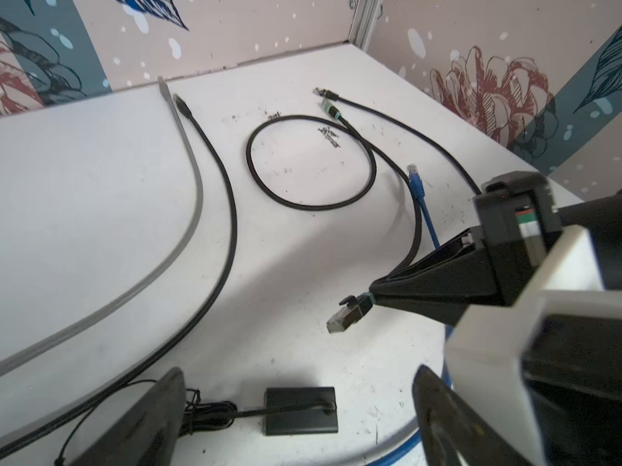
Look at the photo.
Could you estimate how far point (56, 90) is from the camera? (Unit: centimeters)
About 34.5 cm
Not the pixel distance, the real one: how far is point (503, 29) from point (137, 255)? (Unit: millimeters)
About 667 mm
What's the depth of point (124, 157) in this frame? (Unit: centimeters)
About 30.2 cm
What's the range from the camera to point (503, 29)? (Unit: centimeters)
About 47.9 cm
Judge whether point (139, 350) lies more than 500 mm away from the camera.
Nope
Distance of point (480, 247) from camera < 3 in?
Nope
